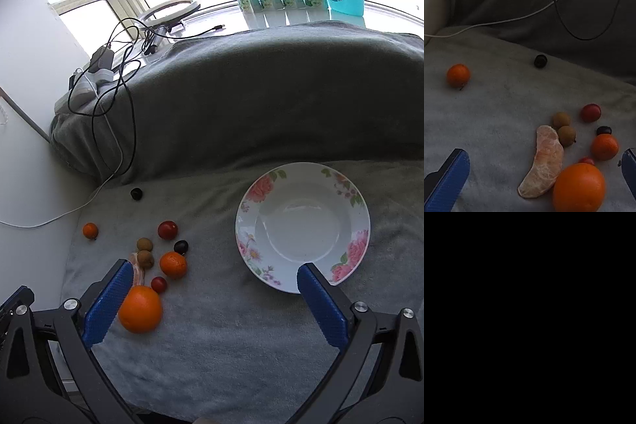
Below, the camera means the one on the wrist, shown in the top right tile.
Of the dark grape @ column 604, row 130 and the peeled citrus segment @ column 541, row 172, the one in front from the camera's view is the peeled citrus segment.
Measured across, the mandarin @ column 605, row 146 comes to four centimetres.
The z-distance from the camera to the red tomato @ column 590, row 112 is thirty-three centimetres.
